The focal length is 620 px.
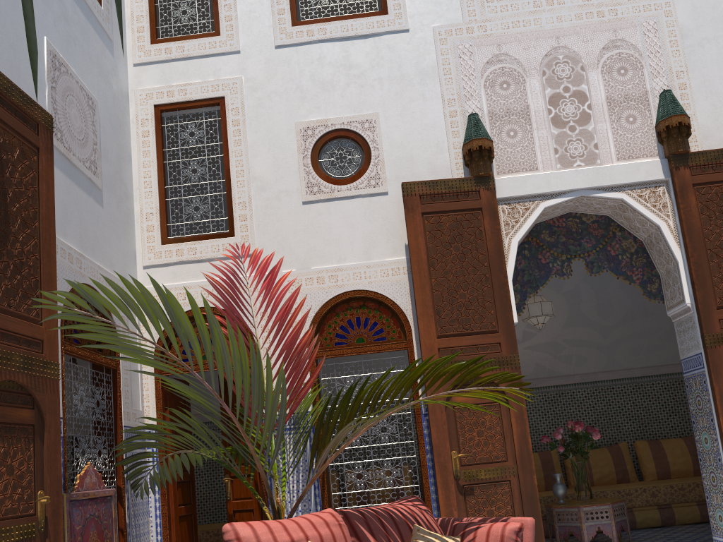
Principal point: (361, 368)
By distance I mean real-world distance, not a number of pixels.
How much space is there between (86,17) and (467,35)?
234cm

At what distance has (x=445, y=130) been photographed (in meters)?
3.97

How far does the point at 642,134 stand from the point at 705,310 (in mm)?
1188

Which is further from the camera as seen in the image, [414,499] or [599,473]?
[599,473]

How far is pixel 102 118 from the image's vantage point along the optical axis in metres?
3.64

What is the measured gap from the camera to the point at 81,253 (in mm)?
3182

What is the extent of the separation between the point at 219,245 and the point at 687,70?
318cm

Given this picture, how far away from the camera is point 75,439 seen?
4.44 metres

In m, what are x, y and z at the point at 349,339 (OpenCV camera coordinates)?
(-0.07, -0.18, 3.81)

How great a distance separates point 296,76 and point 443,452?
262cm

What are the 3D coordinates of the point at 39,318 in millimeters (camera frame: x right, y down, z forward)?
(-1314, -204, 2526)

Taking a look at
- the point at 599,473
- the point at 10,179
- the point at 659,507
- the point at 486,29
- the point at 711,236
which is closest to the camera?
the point at 10,179

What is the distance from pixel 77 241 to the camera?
317 centimetres

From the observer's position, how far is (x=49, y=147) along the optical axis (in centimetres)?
273

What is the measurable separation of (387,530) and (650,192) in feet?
8.89

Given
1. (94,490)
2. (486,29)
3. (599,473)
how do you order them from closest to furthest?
(94,490) → (486,29) → (599,473)

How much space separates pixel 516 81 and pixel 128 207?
260cm

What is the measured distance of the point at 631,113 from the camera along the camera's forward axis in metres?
3.91

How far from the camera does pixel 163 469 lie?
3.42 metres

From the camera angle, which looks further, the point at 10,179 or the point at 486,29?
the point at 486,29

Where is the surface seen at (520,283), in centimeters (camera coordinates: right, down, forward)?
(105, -56, 407)

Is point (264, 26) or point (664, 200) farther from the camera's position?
point (264, 26)

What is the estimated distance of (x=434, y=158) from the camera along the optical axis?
155 inches
